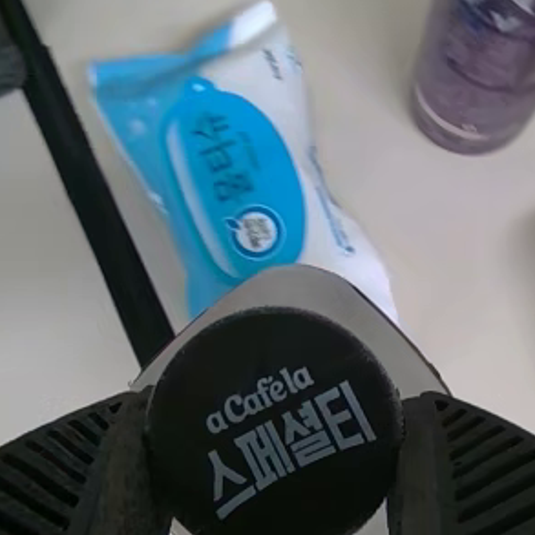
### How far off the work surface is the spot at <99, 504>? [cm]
~22.9 cm

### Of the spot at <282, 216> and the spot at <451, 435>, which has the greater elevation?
the spot at <451, 435>

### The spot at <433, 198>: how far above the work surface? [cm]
~0.0 cm

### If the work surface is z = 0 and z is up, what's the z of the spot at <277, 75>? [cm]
~5.3 cm

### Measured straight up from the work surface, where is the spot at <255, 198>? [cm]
~5.8 cm

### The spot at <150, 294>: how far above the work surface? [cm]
~0.0 cm

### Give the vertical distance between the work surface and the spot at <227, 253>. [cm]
~5.5 cm

